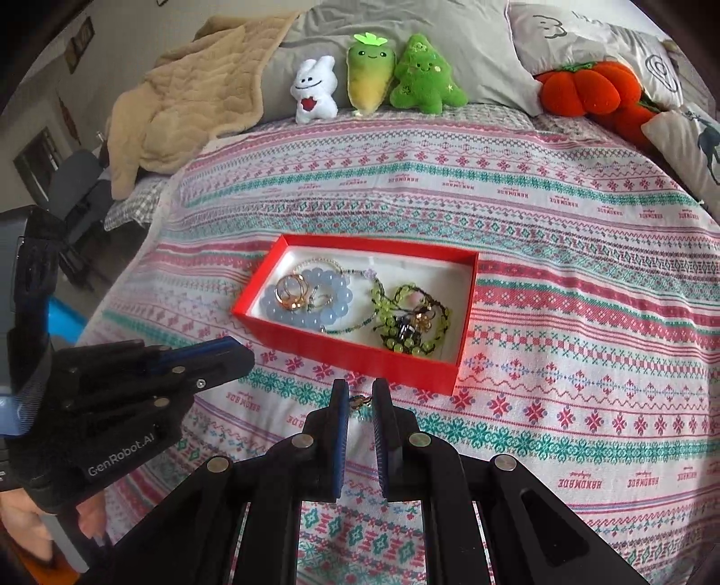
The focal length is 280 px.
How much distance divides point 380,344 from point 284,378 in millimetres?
94

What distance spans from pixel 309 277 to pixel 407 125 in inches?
12.83

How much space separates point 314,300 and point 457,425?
0.476 feet

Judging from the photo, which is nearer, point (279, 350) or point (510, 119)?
point (279, 350)

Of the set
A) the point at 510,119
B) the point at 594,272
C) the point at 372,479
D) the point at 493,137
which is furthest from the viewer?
the point at 510,119

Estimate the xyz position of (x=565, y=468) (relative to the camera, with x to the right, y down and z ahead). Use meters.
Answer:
(0.145, 0.108, 0.135)

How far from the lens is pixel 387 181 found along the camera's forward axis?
0.34 meters

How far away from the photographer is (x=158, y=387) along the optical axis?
0.10m

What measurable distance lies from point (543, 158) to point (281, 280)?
15.11 inches

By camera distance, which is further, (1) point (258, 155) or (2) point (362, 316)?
(1) point (258, 155)

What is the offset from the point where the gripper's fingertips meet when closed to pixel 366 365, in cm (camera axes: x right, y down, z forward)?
(0.3, -0.2, 6.6)

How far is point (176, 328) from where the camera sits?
0.27m

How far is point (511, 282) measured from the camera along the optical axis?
22.2cm

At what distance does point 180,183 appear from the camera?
21.51 inches

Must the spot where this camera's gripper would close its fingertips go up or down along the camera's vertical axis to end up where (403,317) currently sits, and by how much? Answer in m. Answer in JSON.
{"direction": "up", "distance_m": 0.036}

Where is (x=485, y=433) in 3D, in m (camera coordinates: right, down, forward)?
(0.086, 0.081, 0.168)

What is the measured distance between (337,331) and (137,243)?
0.98 m

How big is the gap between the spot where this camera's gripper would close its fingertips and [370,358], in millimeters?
51

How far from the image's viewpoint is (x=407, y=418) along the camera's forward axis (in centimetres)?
9.4

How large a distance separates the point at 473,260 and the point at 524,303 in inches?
2.70

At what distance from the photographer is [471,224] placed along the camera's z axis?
273 mm

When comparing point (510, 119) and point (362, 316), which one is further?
point (510, 119)

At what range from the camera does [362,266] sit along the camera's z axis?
229 mm

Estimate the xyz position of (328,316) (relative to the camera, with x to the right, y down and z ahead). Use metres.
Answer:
(-0.024, 0.000, 0.203)

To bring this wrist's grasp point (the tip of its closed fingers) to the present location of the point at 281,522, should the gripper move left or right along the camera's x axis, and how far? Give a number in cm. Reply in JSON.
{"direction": "left", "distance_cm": 1.9}

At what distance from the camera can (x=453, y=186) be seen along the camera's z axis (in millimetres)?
309

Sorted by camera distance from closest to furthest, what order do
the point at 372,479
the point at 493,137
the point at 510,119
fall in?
the point at 372,479 < the point at 493,137 < the point at 510,119
